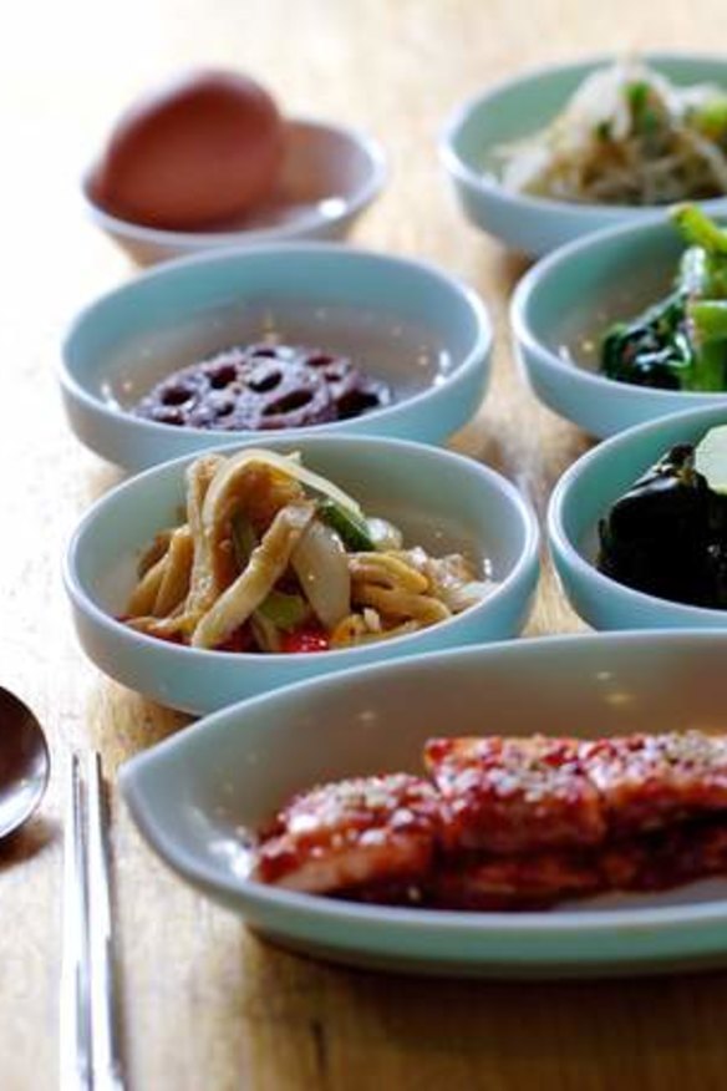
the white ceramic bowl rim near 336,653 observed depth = 727 mm
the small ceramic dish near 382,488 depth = 811 mm
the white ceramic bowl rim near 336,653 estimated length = 108 mm
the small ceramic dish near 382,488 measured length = 110 mm
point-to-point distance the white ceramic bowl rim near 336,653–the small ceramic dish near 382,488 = 92 mm
